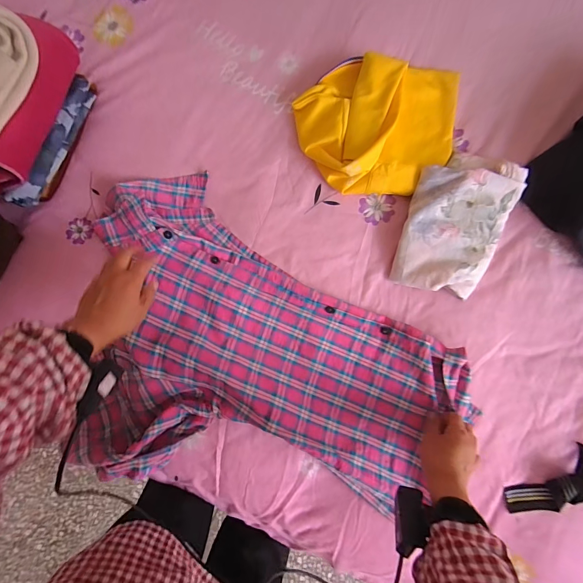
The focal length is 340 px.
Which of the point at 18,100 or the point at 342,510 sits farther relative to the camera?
the point at 342,510

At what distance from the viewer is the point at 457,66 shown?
564 mm

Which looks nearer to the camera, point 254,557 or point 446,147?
point 446,147

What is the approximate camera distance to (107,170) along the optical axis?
1.882ft

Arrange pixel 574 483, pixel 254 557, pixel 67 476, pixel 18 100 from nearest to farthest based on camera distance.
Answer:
pixel 18 100, pixel 574 483, pixel 254 557, pixel 67 476

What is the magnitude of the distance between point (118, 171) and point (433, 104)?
1.758ft

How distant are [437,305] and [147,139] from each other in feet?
1.83

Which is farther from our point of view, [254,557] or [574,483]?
[254,557]

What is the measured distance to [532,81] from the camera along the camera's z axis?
55.8 centimetres

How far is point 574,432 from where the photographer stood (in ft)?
1.81

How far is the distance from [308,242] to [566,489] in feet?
1.85

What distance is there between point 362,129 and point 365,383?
403 mm

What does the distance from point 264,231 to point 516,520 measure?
2.022ft

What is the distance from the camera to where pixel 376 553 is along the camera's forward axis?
0.54m

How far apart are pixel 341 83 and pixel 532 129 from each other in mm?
326

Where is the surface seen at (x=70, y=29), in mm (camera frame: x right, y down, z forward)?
(-373, -443, 573)

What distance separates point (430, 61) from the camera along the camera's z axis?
1.861 ft

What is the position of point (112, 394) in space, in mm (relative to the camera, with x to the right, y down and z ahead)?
(-291, 168, 552)

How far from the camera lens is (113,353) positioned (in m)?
0.54

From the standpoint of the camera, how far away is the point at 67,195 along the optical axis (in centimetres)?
57.3

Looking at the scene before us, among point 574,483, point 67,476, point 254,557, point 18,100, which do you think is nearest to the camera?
point 18,100

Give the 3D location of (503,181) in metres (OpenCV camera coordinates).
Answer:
(0.332, -0.172, 0.531)

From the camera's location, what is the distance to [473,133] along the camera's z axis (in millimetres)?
573
